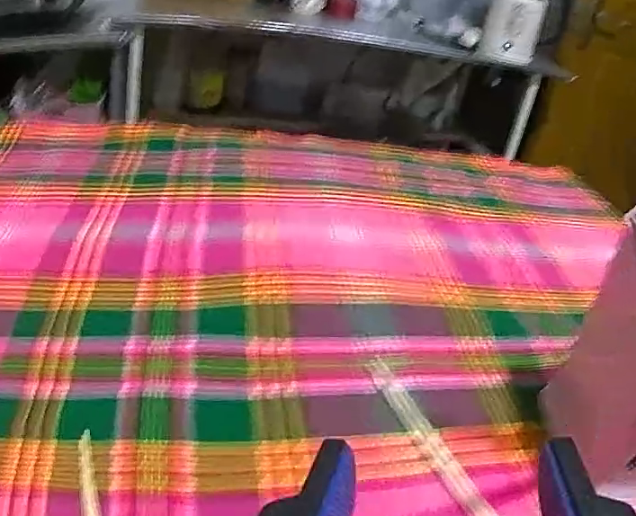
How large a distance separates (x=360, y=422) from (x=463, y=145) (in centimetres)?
151.9

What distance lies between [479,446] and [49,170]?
46.2 cm

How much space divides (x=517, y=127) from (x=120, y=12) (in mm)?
1068

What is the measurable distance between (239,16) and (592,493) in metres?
1.299

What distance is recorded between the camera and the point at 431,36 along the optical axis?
1387 millimetres

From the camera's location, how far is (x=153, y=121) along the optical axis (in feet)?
4.930

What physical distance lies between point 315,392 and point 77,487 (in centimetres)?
14.5

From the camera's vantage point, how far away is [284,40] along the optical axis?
1.494m

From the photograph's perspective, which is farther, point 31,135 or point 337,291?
point 31,135

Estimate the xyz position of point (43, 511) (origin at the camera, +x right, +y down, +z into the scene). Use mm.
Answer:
(-139, 114, 224)

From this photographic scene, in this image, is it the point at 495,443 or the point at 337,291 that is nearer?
the point at 495,443

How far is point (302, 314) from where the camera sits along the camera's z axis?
1.196 feet

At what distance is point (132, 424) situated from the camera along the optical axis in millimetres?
276

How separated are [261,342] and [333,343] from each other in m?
0.045

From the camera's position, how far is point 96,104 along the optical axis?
3.822 ft

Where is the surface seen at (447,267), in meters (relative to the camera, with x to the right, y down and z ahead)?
(0.104, 0.007, 0.439)

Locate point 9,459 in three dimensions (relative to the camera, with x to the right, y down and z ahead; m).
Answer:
(-0.167, 0.097, 0.243)

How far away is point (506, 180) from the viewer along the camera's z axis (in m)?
0.636

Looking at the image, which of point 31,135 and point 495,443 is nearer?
point 495,443

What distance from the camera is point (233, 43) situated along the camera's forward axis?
1462mm

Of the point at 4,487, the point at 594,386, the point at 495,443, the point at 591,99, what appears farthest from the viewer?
the point at 591,99

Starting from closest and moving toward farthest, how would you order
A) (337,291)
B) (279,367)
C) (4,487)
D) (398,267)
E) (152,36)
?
(4,487) < (279,367) < (337,291) < (398,267) < (152,36)

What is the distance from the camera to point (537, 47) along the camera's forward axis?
129.8 cm
